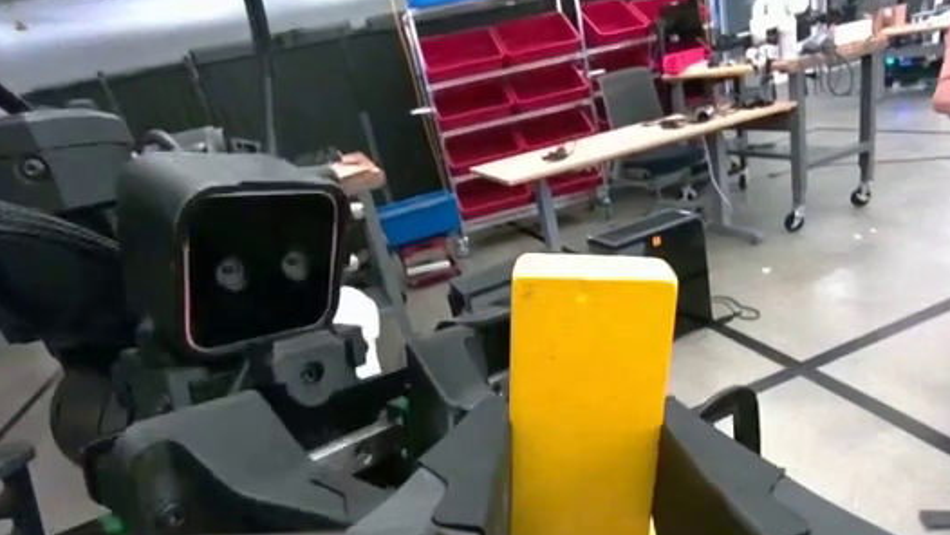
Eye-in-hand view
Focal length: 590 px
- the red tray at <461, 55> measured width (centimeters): 30
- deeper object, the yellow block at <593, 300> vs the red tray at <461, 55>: red tray
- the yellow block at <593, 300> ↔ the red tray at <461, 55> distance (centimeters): 443
